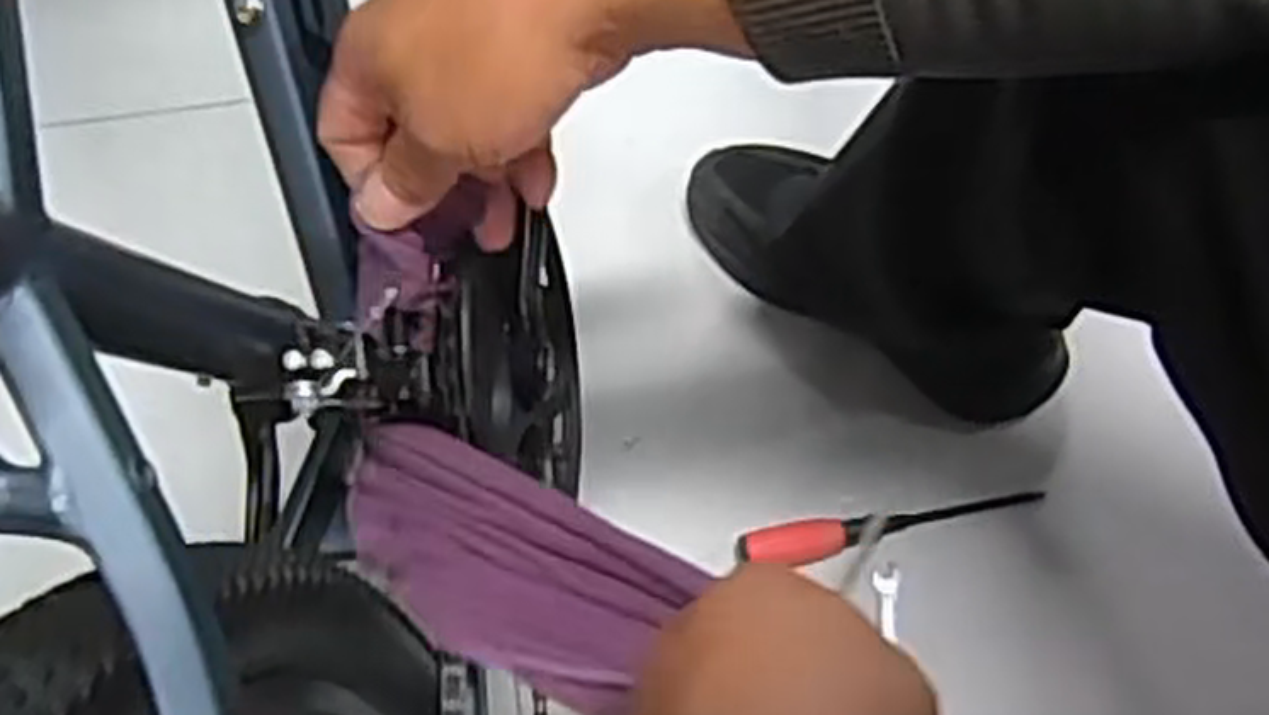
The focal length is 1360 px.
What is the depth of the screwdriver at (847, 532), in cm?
85.8
